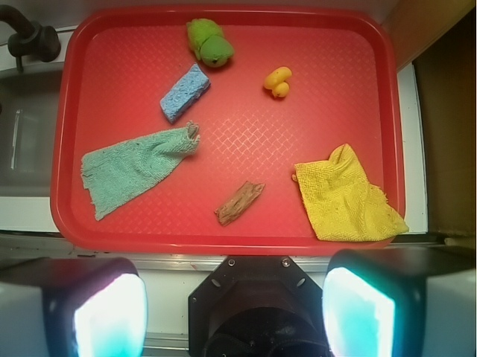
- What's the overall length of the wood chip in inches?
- 2.5 inches
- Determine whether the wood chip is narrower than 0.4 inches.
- no
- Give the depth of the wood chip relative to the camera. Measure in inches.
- 11.2 inches
